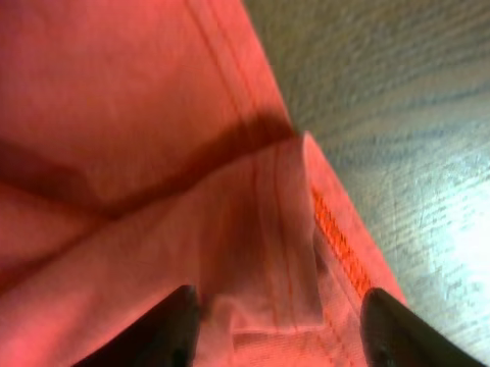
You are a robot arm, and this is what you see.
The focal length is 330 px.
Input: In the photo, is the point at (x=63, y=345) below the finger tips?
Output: Yes.
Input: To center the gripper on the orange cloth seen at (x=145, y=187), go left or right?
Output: Left.
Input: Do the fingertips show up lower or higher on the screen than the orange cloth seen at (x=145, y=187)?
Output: Lower.
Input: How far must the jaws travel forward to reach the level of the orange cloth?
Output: 28 mm.
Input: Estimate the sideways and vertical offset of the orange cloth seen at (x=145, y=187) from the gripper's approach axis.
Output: Left 45 mm, then up 24 mm.
